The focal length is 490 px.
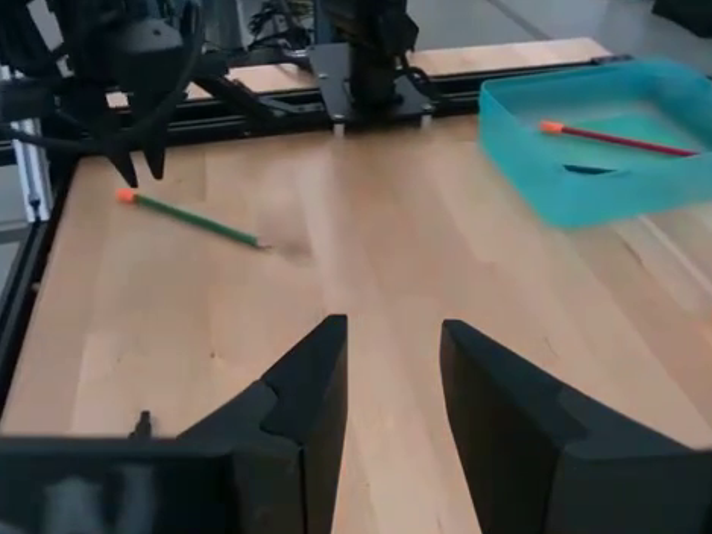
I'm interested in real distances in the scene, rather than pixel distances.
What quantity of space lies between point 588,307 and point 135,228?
0.414m

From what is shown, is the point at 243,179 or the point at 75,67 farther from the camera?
the point at 243,179

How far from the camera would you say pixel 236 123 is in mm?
575

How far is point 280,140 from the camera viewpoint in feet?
1.901

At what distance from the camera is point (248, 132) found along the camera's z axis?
1.905 ft

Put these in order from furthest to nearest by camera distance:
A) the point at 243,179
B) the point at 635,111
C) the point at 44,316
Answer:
the point at 635,111 → the point at 243,179 → the point at 44,316

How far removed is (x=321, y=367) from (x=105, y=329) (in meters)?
0.362

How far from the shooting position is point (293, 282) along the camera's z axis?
1.389 ft

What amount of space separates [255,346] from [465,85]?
1.522ft

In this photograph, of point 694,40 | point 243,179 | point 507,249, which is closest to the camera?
point 507,249

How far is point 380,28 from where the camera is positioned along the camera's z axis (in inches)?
20.17

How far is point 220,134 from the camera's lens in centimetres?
57.4

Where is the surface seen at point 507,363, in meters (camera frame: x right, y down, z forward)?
(0.026, 0.017, 0.086)

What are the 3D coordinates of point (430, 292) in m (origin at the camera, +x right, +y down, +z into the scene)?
(0.062, 0.021, 0.418)

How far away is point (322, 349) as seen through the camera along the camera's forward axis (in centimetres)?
9.1

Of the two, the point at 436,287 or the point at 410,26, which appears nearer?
the point at 436,287

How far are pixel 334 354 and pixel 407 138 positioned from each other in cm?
52.7

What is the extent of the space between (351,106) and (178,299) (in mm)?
317

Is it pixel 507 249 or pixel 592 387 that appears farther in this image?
pixel 507 249

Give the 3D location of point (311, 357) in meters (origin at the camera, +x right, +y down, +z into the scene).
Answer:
(-0.008, 0.016, 0.087)

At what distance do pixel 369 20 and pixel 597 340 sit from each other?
377mm

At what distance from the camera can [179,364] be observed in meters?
0.365

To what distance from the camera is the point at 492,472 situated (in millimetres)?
79
